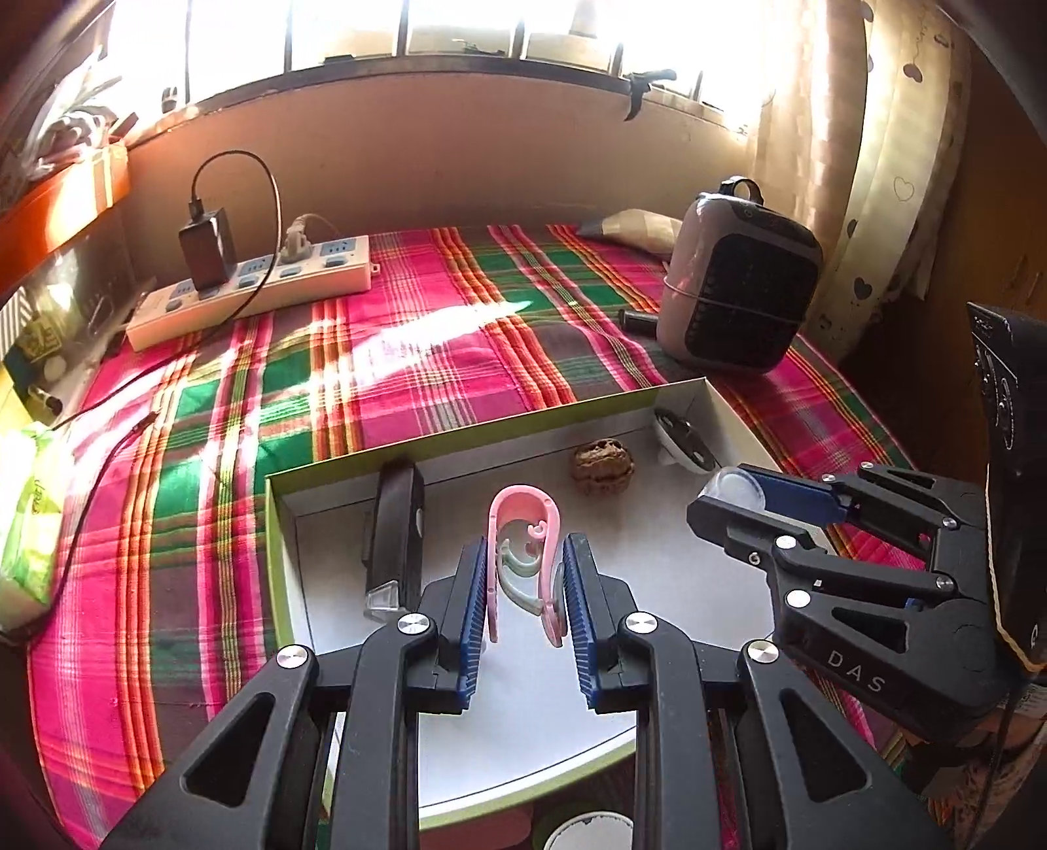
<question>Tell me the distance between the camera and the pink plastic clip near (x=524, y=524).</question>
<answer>about 12.1 cm</answer>
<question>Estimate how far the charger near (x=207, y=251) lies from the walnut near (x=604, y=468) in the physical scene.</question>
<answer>about 35.8 cm</answer>
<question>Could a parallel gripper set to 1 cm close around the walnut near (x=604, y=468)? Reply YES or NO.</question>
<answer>NO</answer>
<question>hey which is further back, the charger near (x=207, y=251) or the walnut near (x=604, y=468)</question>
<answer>the charger</answer>
